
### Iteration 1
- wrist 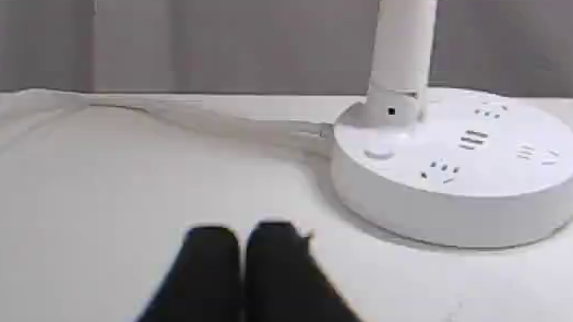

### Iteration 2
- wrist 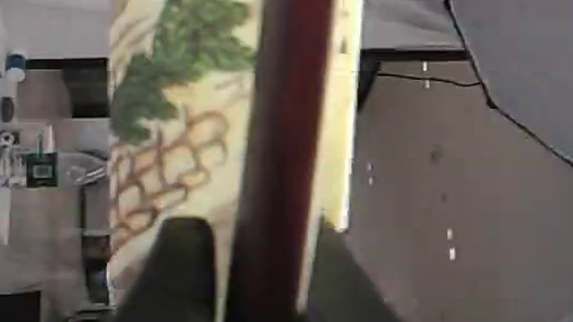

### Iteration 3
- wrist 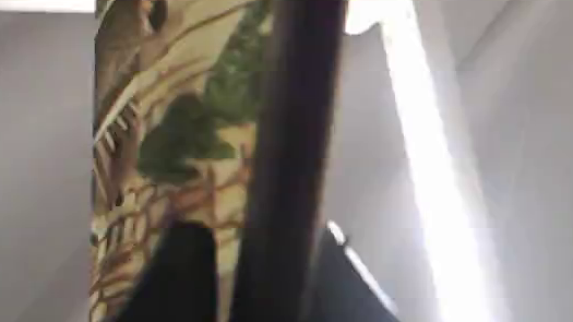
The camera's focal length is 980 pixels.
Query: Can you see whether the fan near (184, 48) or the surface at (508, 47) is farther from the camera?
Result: surface at (508, 47)
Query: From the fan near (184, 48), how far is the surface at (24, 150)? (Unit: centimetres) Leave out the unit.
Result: 107.9
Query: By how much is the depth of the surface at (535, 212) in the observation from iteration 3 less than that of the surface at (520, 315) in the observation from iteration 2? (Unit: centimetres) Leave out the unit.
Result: 337.4
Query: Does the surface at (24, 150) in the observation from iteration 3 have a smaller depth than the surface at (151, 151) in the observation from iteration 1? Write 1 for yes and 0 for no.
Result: 0
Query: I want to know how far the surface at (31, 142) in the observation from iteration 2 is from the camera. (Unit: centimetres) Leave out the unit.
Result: 171.8
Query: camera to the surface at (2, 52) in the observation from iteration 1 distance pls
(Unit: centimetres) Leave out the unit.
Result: 142.5
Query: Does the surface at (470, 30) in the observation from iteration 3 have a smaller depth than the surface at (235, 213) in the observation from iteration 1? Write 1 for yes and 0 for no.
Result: 0
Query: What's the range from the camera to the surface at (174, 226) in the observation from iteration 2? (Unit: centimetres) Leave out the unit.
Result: 11.6
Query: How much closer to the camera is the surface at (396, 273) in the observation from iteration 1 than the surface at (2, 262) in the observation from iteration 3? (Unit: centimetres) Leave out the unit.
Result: 71.9
